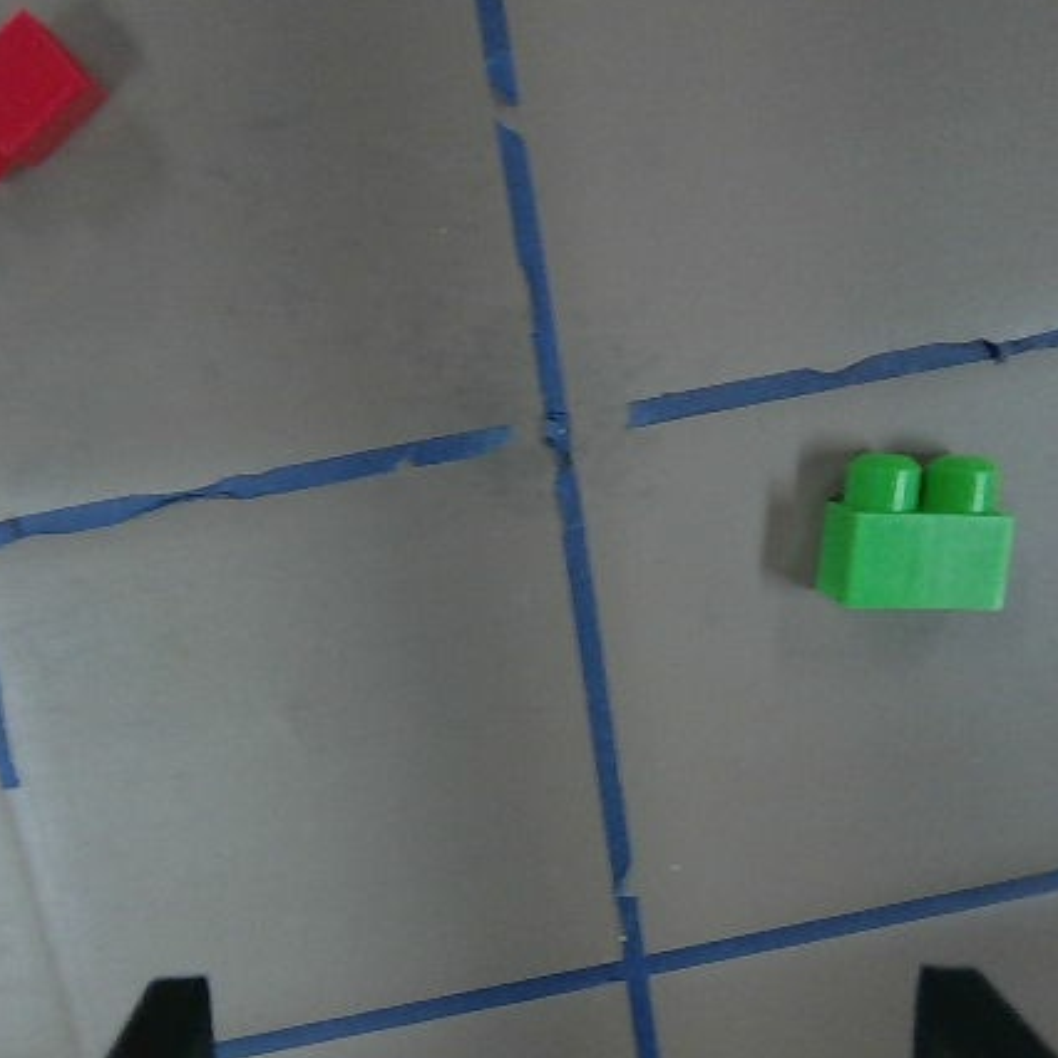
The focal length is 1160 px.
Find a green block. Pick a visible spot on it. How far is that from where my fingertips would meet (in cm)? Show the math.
Where the fingertips would meet: at (556, 999), depth: about 16.0 cm
Green block: at (900, 547), depth: about 43.2 cm
Ahead = object depth - fingertip depth = 43.2 - 16.0 = 27.2 cm
Right of the fingertips: about 14.8 cm
Down from the fingertips: about -7.1 cm
Distance = sqrt(ahead^2 + right^2 + down^2) = sqrt(27.2^2 + 14.8^2 + (-7.1)^2) = 31.8 cm
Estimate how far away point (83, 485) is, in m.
0.428
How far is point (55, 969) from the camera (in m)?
0.475
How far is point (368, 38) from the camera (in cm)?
39.7
